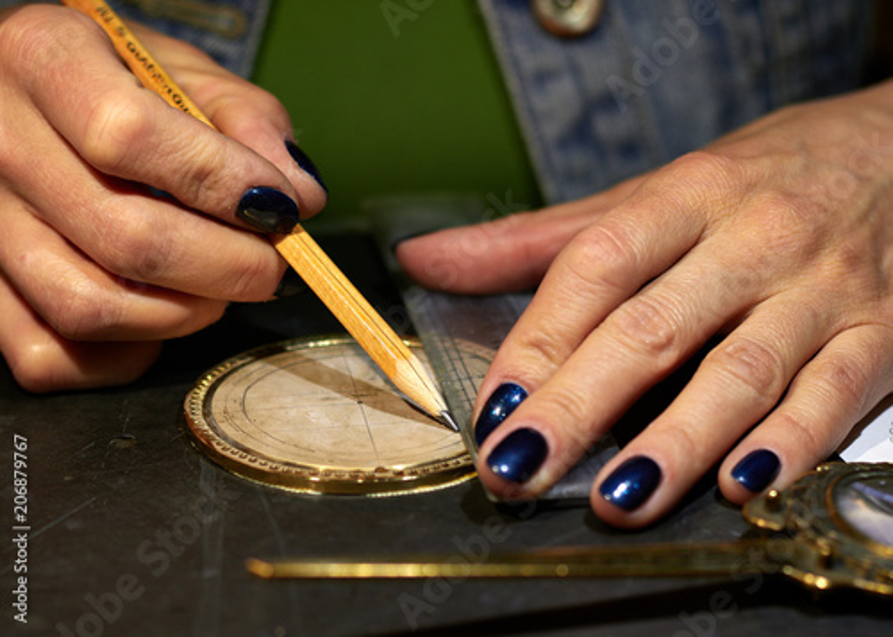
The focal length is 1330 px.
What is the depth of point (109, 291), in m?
0.323
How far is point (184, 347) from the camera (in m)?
0.362
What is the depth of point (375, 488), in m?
0.284
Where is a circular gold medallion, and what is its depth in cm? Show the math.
Pixel: (324, 421)
Edge pixels: (188, 397), (467, 454)
Span in the image = √((467 - 188)² + (454 - 397)²) = 285 px
True span ≈ 6.6 cm
Distance from the camera = focal length × true span / span in the image = 1330 × 6.6 / 285 = 30.8 cm
